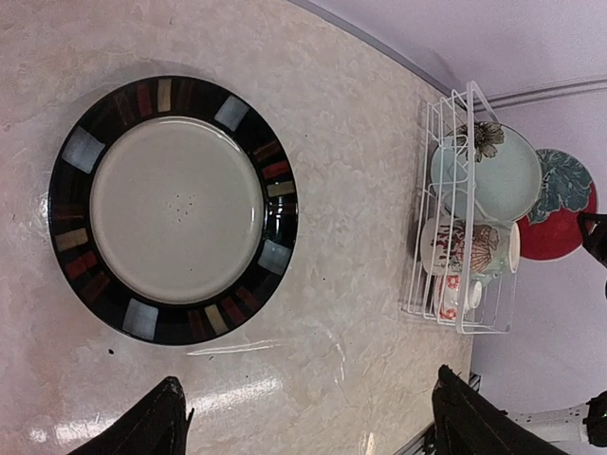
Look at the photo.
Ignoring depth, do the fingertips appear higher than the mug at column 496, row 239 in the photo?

nope

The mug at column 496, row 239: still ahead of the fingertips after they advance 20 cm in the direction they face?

yep

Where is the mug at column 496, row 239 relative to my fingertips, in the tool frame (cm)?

26.0 to the right, 10.4 down, 29.3 forward

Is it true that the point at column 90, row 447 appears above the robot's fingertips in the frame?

nope

